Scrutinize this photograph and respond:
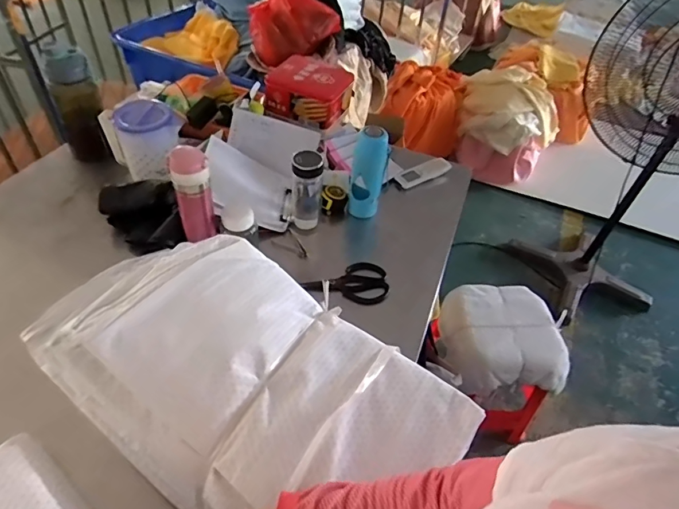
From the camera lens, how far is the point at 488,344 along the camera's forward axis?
4.071ft

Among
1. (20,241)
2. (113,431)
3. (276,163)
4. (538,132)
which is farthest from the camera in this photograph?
(538,132)

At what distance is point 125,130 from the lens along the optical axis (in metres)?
0.89

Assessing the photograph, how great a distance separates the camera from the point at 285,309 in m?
0.64

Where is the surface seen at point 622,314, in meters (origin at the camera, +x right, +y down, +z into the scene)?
(1.228, 0.262, 1.923)

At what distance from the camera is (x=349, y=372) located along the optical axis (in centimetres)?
59.3

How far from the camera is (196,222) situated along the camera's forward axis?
857mm

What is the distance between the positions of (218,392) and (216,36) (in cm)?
144.7

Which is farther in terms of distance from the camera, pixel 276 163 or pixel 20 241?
pixel 276 163

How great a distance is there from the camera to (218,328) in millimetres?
574

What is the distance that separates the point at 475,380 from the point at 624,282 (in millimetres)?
1237

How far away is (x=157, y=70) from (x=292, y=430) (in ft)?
4.79

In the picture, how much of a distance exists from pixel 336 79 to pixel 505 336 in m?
0.84

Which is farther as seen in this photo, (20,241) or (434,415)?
(20,241)

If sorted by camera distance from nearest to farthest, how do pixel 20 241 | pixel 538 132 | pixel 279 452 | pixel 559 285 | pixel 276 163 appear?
pixel 279 452 → pixel 20 241 → pixel 276 163 → pixel 559 285 → pixel 538 132

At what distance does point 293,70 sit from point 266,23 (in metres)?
0.41

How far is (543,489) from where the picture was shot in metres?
0.26

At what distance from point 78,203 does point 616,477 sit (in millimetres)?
1065

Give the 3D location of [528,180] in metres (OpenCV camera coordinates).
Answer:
(1.065, -0.418, 2.498)

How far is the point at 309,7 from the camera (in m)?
1.38

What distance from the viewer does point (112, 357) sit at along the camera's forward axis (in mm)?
540

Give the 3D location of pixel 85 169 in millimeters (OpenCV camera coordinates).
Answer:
(-632, -210, 1101)

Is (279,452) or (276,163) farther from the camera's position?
(276,163)
